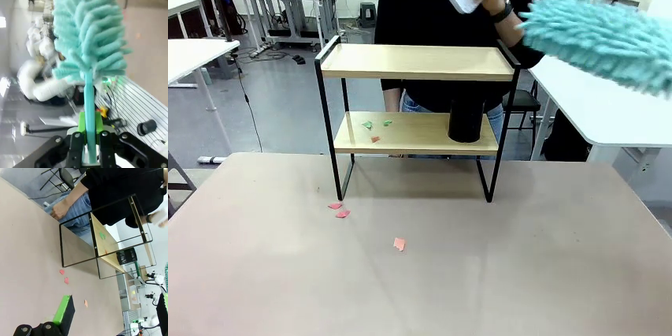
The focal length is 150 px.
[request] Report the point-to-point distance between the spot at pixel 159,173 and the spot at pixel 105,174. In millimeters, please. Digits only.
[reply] 340
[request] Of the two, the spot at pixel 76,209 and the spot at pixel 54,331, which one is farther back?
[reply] spot at pixel 76,209
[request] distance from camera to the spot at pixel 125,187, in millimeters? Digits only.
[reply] 842
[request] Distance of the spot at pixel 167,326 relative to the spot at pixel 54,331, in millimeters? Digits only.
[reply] 82
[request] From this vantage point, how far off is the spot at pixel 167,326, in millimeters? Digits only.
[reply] 92
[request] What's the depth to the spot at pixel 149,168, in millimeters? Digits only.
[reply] 758
